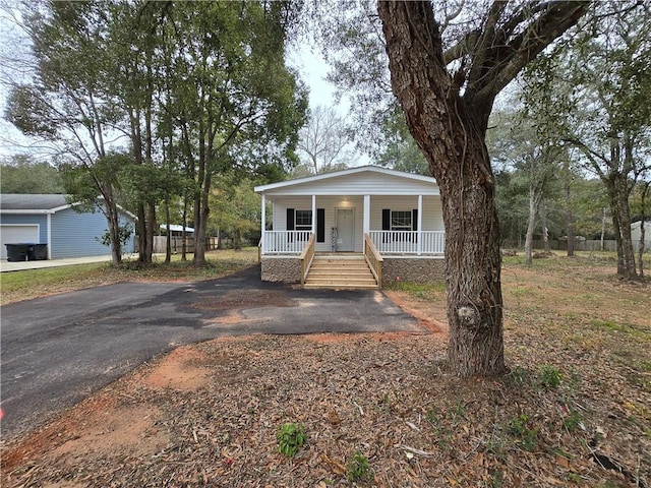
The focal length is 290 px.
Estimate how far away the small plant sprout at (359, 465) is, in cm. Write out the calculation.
Endpoints: (357, 451), (357, 483)
Real span ~ 21.0 cm
Span in the image = 483 - 451 = 32 px
Distance = focal length * real span / span in the image = 290 * 21.0 / 32 = 190.3 cm
